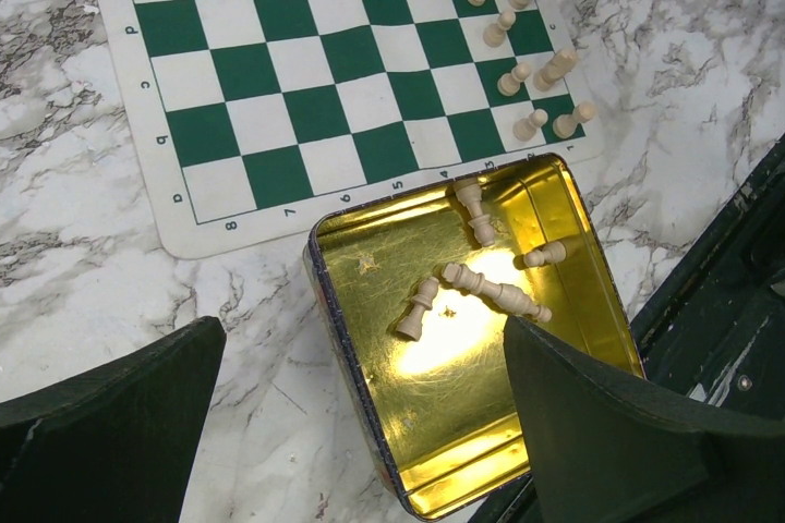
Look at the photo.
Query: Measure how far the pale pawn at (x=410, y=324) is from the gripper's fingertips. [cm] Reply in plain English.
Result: Distance from the fingertips to the pale pawn at (x=410, y=324): 14.5 centimeters.
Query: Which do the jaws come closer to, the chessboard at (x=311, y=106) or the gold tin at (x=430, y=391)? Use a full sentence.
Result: Between the chessboard and the gold tin, the end effector is closest to the gold tin.
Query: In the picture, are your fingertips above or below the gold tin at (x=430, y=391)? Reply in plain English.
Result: In the picture, the fingertips are above the gold tin at (x=430, y=391).
